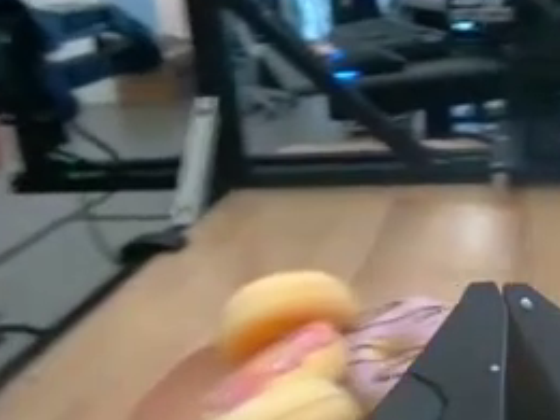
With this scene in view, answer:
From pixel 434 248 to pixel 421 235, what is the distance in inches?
1.23

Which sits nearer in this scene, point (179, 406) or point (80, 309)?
point (179, 406)

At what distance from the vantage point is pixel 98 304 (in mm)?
589

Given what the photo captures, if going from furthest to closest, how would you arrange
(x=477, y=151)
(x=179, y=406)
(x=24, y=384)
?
1. (x=477, y=151)
2. (x=24, y=384)
3. (x=179, y=406)

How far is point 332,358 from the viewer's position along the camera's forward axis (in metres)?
0.356

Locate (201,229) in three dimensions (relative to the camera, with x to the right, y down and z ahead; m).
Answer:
(-0.072, 0.019, 0.720)

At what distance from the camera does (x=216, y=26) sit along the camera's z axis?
0.785 metres

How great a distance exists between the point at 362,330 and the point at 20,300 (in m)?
0.327

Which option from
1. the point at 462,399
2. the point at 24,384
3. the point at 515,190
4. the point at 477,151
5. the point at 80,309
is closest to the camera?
the point at 462,399

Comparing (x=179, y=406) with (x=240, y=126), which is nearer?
(x=179, y=406)

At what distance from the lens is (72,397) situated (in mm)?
470

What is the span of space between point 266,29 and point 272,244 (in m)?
0.275

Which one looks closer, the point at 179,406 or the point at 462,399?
the point at 462,399

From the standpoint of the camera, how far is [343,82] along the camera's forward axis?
0.796 m

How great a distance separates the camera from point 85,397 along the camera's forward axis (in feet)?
1.533

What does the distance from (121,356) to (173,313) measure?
5.8 centimetres

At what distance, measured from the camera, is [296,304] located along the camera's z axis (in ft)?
1.292

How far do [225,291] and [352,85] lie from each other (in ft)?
1.068

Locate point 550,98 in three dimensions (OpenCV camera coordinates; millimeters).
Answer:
(282, -118, 698)

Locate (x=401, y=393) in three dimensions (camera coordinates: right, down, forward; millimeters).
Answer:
(12, 18, 69)

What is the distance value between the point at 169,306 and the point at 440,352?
1.650 feet

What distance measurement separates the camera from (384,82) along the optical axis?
1.170 m

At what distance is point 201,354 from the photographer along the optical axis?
44.9cm
